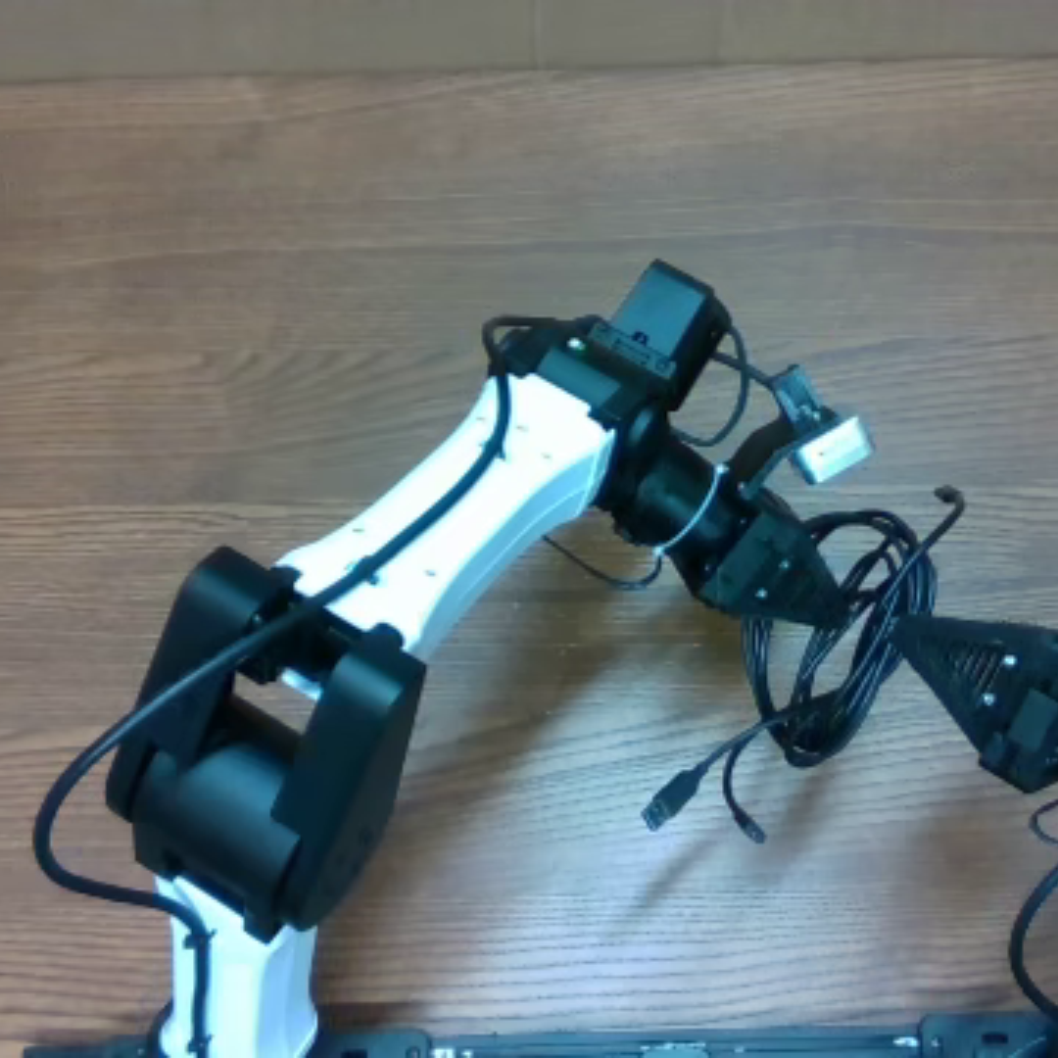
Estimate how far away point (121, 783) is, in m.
0.500
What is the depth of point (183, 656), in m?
0.482
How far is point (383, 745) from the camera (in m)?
0.470
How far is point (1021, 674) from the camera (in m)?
0.637
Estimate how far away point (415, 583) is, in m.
0.506
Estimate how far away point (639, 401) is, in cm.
61.7
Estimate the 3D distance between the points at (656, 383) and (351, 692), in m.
0.237
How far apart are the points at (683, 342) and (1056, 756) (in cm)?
27.8
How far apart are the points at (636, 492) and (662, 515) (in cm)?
1.9
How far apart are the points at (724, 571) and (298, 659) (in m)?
0.265
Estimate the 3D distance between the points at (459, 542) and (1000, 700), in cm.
28.8
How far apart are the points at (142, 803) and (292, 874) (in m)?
0.066
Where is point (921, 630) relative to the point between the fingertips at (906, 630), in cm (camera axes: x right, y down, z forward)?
0.5, -0.1, -1.0
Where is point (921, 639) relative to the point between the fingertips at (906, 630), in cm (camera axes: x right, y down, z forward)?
0.5, 0.4, -1.0
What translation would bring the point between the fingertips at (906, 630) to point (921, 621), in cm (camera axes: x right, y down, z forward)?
0.5, -0.5, -1.0
